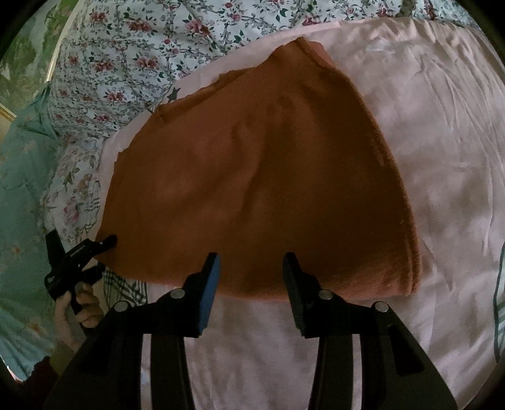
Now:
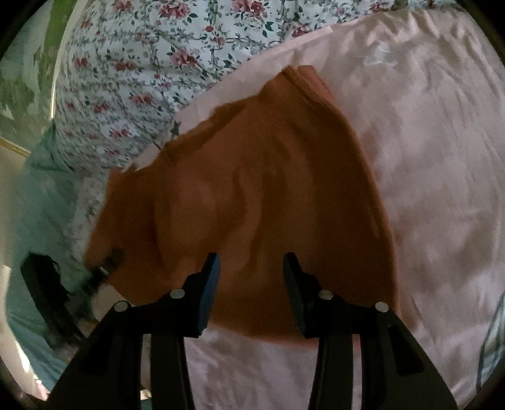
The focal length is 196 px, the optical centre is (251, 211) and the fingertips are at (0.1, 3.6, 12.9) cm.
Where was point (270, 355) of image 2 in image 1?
[263, 320]
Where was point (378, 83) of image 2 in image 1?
[378, 63]
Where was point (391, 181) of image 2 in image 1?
[390, 134]
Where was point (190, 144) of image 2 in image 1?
[188, 104]
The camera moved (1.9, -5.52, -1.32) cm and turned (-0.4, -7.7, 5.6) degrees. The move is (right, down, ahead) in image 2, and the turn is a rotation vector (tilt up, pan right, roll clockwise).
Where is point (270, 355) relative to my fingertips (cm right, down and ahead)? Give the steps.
Match in image 1: (263, 320)
Lens distortion: too large to triangulate
Depth by eye: about 15.5 cm
Right of the camera: about 1.8 cm
Down from the camera: about 14.4 cm
From the fingertips = (right, down, depth) - fingertips = (1.8, 14.4, 15.5) - (0.1, 3.6, 12.9) = (1.7, 10.8, 2.6) cm
Between the fingers? no
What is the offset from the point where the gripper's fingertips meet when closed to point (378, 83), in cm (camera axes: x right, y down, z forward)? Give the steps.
Match in image 1: (378, 63)
Lens distortion: too large to triangulate
Depth by eye: about 12.5 cm
Right of the camera: about 12.0 cm
Down from the camera: about -12.0 cm
From the fingertips = (right, down, depth) - fingertips = (12.0, -12.0, 12.5) - (0.1, 3.6, 12.9) = (11.9, -15.6, -0.4) cm
Between the fingers? no
